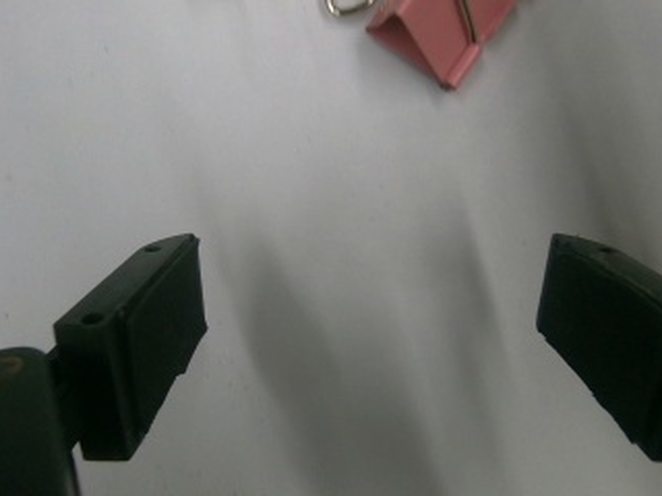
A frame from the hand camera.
Question: Is it point (x=123, y=139) or point (x=629, y=414) that's farther from the camera?
Answer: Point (x=123, y=139).

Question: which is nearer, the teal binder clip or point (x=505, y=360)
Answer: This photo doesn't show any teal binder clip.

Question: Point (x=108, y=218) — depth? A rough figure will do.
Answer: Roughly 12 cm.

